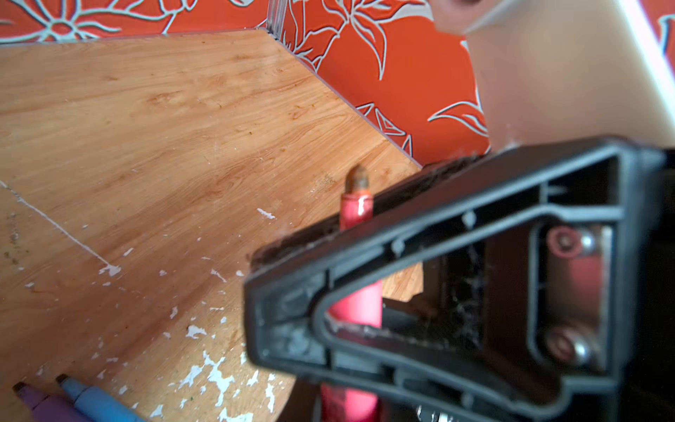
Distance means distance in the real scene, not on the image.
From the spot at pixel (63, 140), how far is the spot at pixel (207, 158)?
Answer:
15.9 centimeters.
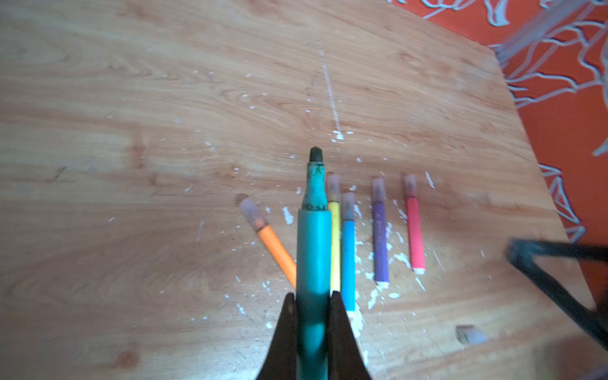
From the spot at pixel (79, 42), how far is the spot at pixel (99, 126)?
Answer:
9.9 centimeters.
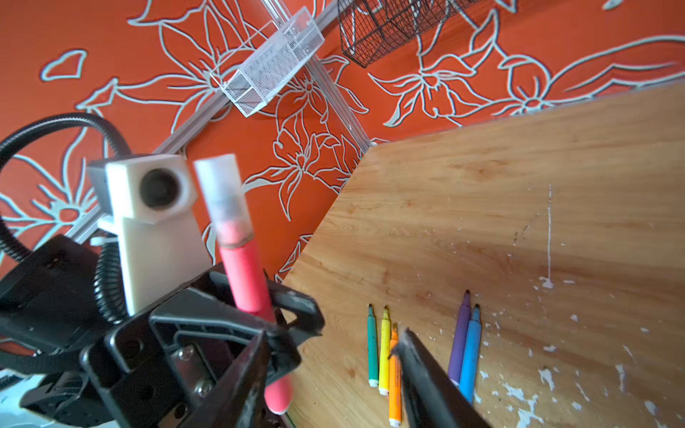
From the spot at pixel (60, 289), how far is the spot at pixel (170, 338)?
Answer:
9.6 centimeters.
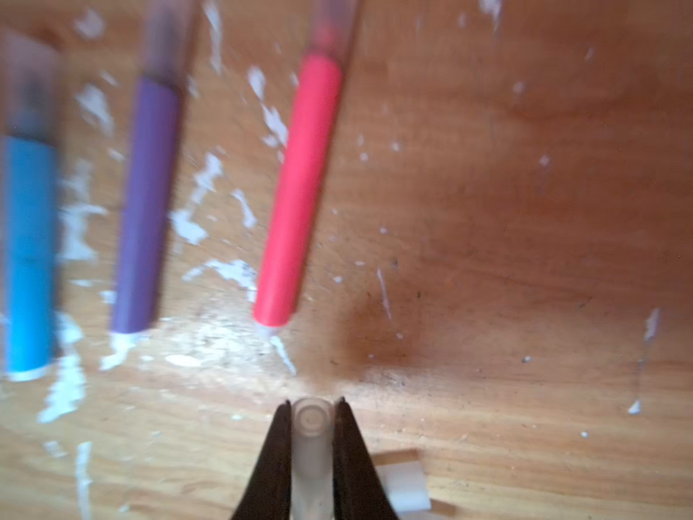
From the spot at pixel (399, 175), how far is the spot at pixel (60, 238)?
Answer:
15.1 centimeters.
